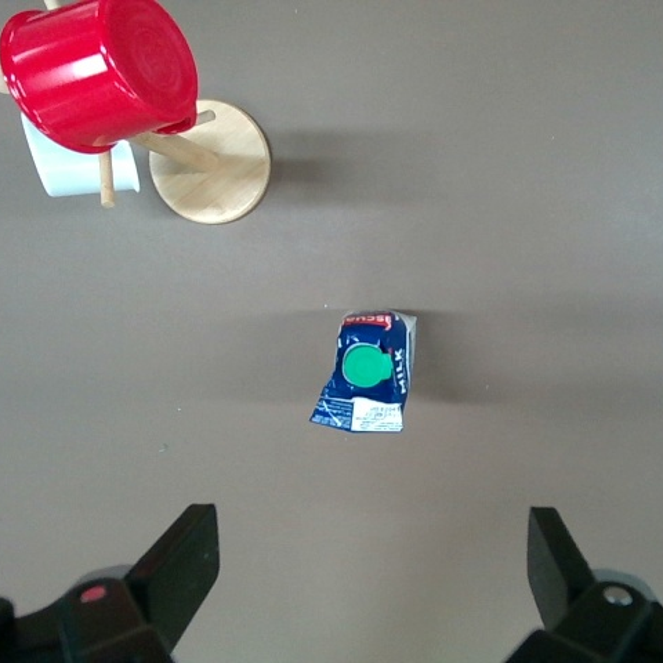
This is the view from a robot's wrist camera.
Confirm or deny: the round green cap is wider than 60mm. Answer yes or no. no
camera to the round green cap distance pls 396mm
